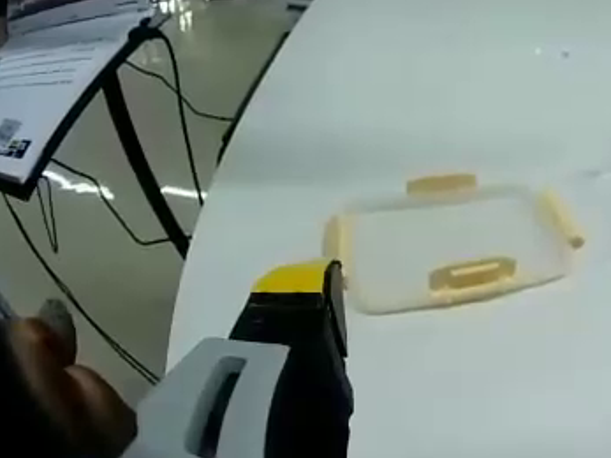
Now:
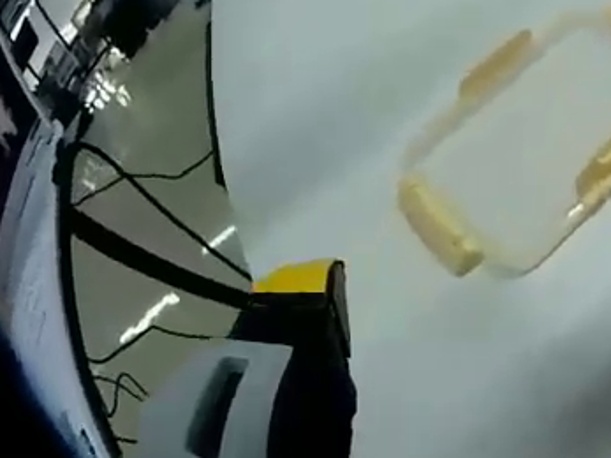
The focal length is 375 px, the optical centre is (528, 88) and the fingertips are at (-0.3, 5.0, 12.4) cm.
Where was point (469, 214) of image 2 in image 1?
[356, 258]
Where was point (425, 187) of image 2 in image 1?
[347, 228]
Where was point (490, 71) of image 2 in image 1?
[432, 188]
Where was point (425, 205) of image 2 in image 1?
[338, 235]
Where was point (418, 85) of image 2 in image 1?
[387, 170]
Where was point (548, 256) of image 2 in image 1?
[393, 313]
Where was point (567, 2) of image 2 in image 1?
[525, 175]
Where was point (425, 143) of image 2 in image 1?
[368, 206]
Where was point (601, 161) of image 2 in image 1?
[453, 272]
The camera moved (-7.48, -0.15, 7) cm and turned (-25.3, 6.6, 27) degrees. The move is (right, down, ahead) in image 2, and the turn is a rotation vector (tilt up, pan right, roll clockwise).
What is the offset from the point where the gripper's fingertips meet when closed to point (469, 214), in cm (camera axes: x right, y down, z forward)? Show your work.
Match in image 1: (356, 258)
Lens distortion: too large to triangulate
Depth by eye ≈ 20.3 cm
Right of the camera ≈ -3.3 cm
Down from the camera ≈ 7.2 cm
Offset = (right, down, depth) - fingertips = (-3.3, 7.2, 20.3) - (-0.3, 5.0, 12.4) = (-3.0, 2.2, 7.9) cm
Between the fingers? no
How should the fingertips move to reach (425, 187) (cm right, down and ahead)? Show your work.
Match in image 1: (347, 228)
Lens distortion: too large to triangulate
Depth by eye ≈ 21.3 cm
Right of the camera ≈ -6.2 cm
Down from the camera ≈ 5.9 cm
Offset = (right, down, depth) - fingertips = (-6.2, 5.9, 21.3) - (-0.3, 5.0, 12.4) = (-5.9, 0.9, 8.9) cm
Between the fingers? no
